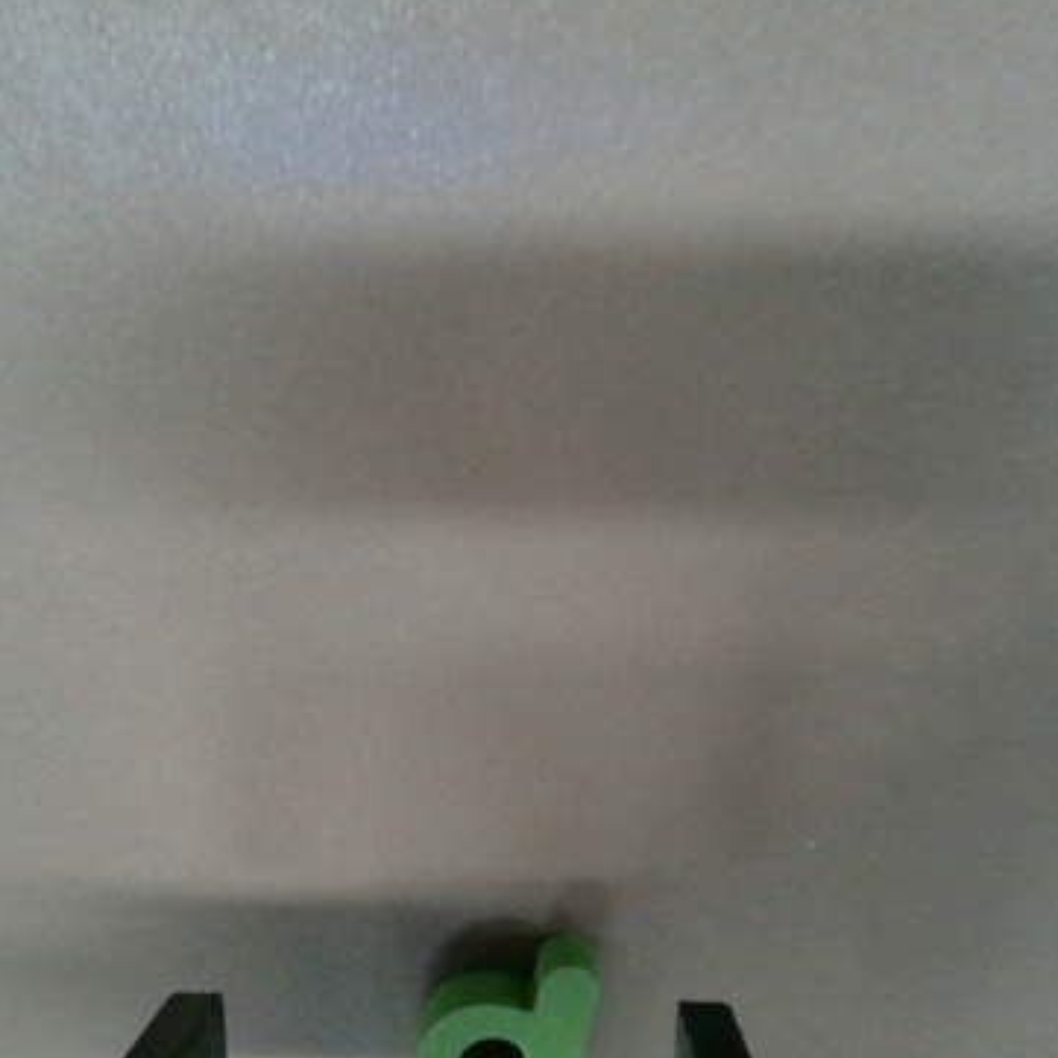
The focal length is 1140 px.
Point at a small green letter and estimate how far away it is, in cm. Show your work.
Pixel: (499, 1036)
Edge pixels: (424, 1016), (586, 1040)
Size in pixels = √((586 − 424)² + (1040 − 1016)²) = 164 px
True size ≈ 2.4 cm
Depth = focal length × true size ÷ size in pixels = 1140 × 2.4 ÷ 164 = 16.7 cm
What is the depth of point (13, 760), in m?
0.159
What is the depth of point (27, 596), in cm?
15.0
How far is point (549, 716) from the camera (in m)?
0.157
